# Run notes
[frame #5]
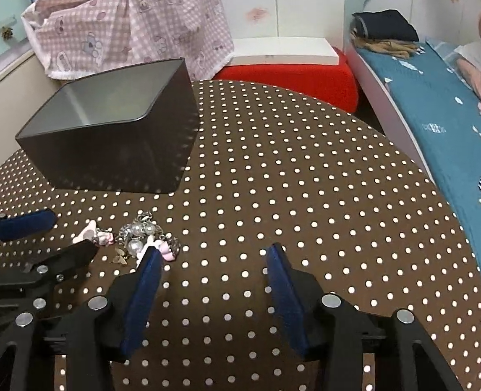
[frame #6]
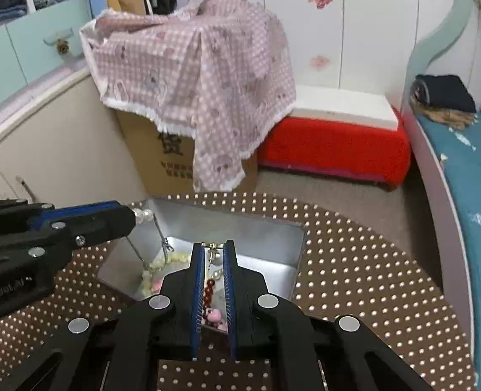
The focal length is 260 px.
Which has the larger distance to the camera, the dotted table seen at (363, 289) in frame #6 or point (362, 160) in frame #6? point (362, 160) in frame #6
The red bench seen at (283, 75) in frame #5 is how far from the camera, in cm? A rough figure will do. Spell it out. one hundred ten centimetres
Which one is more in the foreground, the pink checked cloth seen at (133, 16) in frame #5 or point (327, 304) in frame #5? point (327, 304) in frame #5
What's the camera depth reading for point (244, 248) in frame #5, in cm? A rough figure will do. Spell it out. sixteen centimetres
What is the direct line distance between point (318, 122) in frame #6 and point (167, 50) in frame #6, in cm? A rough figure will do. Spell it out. seventy-four centimetres
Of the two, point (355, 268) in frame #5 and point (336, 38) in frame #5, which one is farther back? point (336, 38) in frame #5
